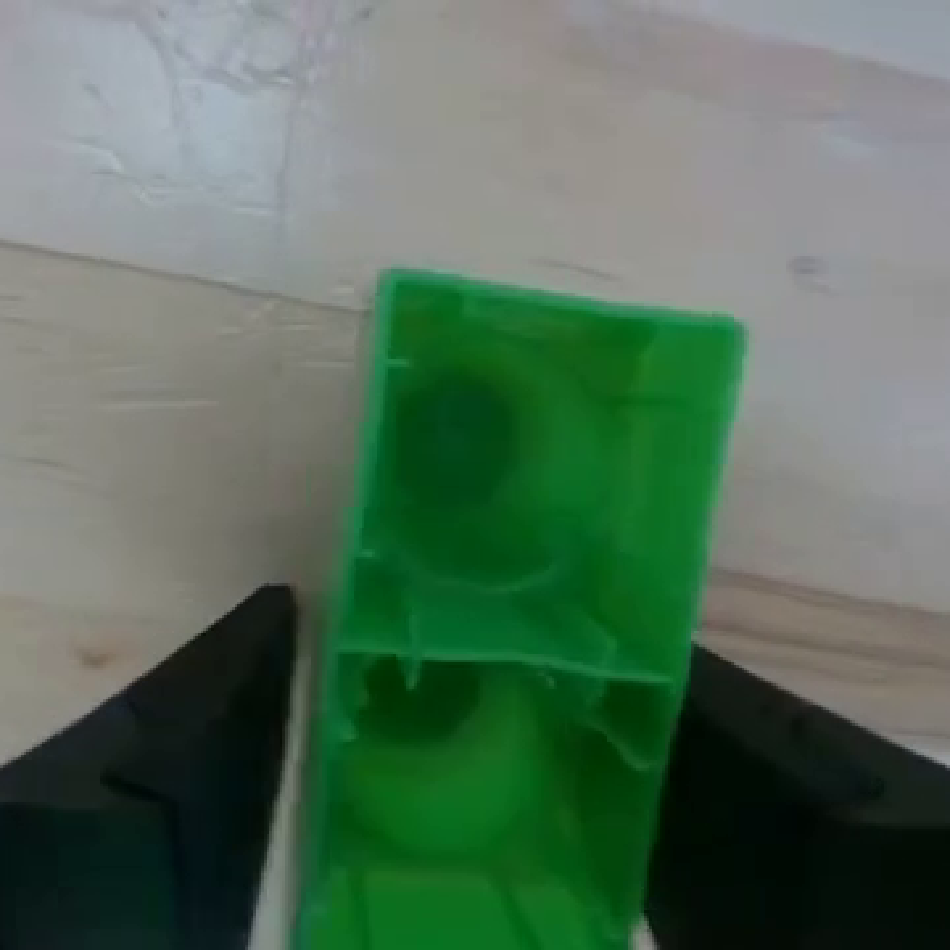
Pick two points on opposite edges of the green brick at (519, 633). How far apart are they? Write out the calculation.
Actual size: about 3.2 cm
Endpoints: (334, 606), (689, 659)
Apparent size = sqrt((689 - 334)^2 + (659 - 606)^2) = 359 px
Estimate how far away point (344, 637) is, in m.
0.074
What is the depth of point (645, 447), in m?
0.082
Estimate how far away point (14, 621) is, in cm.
10.4
